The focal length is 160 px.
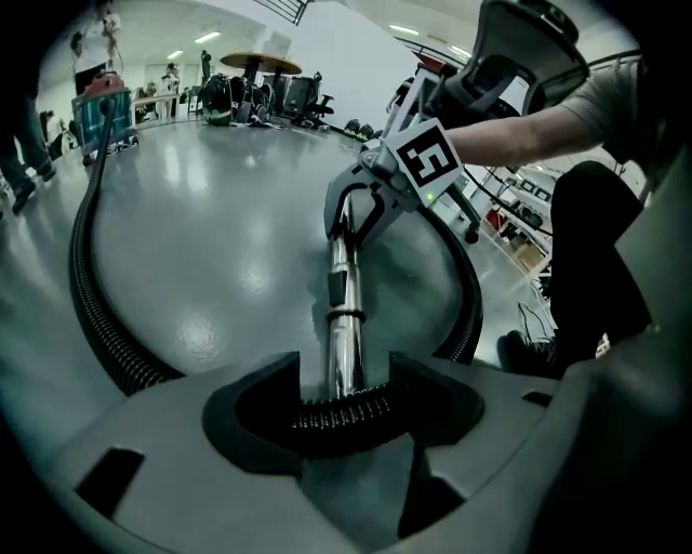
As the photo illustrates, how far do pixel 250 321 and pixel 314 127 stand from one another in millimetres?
3107

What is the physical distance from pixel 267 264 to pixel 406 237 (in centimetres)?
33.1

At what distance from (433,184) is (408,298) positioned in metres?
0.167

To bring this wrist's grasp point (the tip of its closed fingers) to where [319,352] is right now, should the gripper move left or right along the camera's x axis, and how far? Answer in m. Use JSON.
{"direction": "left", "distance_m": 0.033}

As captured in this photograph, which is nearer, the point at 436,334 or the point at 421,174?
the point at 421,174

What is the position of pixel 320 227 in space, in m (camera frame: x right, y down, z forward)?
(-0.046, -0.084, 0.299)

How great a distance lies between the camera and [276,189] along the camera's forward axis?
346 mm

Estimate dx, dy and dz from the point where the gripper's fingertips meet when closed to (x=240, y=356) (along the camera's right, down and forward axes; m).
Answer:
(-0.101, 0.021, 0.011)

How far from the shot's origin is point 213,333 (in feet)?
0.402

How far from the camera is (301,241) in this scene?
25.5 centimetres

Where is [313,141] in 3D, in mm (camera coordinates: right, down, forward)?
(-251, -1027, 1063)

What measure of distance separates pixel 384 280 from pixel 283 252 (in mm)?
159

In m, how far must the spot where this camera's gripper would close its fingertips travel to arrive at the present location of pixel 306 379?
0.063

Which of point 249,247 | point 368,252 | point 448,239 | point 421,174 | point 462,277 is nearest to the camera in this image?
point 421,174

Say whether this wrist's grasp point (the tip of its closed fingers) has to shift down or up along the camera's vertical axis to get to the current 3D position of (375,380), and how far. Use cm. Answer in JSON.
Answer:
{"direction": "down", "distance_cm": 5.5}

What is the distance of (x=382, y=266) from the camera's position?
0.914ft

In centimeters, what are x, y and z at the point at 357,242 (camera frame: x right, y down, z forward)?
(1.9, -4.6, 24.8)

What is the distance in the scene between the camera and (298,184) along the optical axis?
40.7 cm

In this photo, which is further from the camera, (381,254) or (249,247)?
(381,254)

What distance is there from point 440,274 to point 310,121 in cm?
270.8

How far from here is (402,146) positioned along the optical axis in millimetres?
146

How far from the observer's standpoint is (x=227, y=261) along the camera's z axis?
180mm

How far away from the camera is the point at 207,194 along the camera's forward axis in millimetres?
254

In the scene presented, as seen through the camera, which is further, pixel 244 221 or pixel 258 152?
pixel 258 152

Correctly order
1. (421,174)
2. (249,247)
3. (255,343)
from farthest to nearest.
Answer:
1. (249,247)
2. (421,174)
3. (255,343)

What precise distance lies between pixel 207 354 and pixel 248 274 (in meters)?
0.100

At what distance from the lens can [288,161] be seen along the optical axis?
0.522 metres
